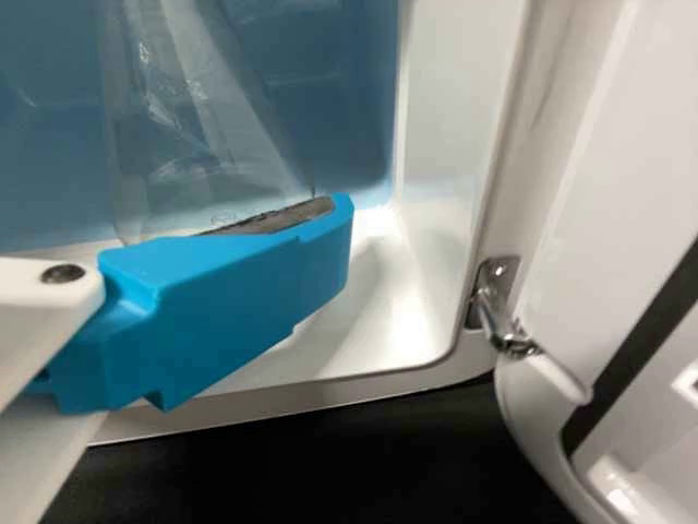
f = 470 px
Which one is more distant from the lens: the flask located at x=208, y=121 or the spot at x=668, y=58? The flask located at x=208, y=121 is further.
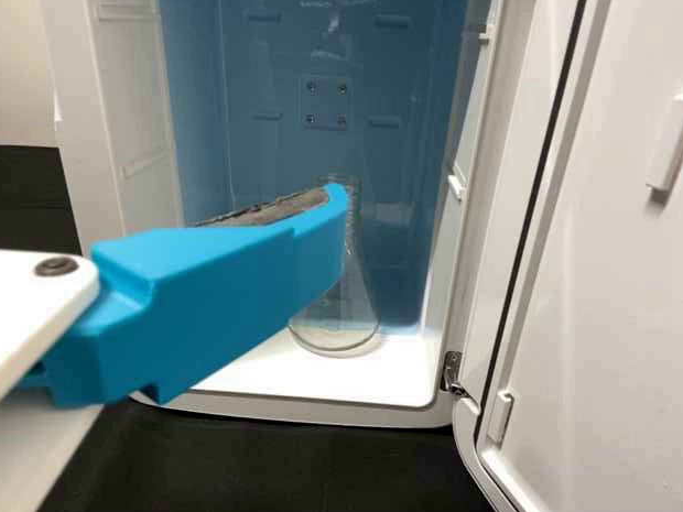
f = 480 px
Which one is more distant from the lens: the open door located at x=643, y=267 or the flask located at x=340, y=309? The flask is further.
